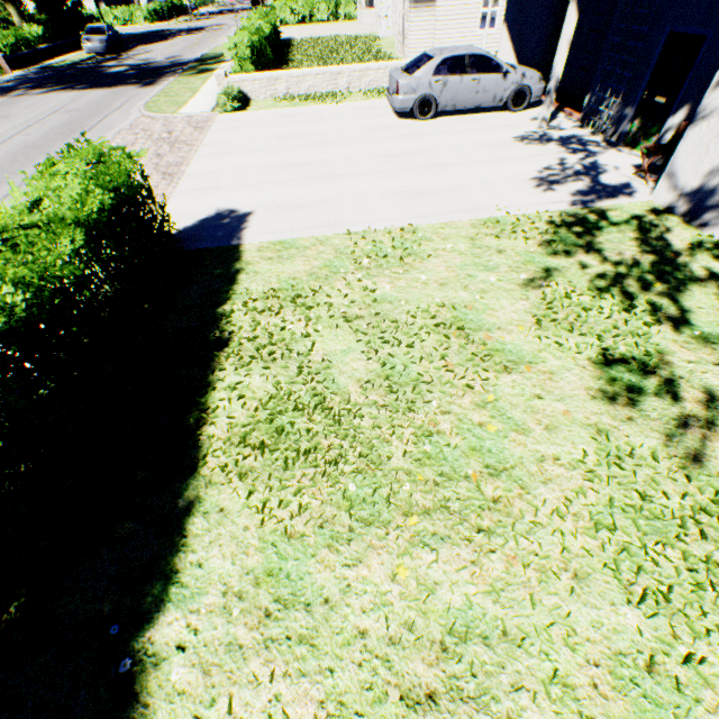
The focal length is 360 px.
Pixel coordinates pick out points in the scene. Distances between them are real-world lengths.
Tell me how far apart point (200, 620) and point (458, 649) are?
197cm

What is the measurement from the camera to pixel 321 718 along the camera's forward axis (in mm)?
2396

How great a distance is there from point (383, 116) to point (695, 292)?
10838 mm

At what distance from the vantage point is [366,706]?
95.5 inches

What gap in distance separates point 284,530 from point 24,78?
3287 cm

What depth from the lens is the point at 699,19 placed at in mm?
7008

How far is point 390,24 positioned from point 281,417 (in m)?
33.7

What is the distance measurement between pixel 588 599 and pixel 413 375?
2.55m

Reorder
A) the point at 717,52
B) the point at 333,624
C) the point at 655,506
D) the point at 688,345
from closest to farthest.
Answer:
the point at 333,624 < the point at 655,506 < the point at 688,345 < the point at 717,52

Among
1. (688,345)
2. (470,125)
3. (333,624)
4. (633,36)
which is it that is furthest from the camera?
(470,125)

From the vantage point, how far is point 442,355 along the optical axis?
4.48 m

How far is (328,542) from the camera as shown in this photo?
314 centimetres

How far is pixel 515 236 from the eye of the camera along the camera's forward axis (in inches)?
254

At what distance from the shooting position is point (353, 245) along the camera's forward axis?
6434 mm

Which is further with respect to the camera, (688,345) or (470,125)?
(470,125)

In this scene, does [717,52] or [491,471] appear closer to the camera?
[491,471]

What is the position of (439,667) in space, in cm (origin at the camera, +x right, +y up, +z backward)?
(57, -218, -254)

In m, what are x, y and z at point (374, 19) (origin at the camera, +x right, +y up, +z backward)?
(1.36, 30.52, -32.28)

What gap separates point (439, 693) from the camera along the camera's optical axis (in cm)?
245

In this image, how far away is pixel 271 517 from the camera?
3270 mm

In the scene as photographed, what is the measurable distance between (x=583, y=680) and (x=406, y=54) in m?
25.1

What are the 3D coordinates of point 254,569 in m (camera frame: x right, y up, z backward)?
(-0.88, -1.76, -3.03)

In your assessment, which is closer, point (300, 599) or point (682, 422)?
point (300, 599)
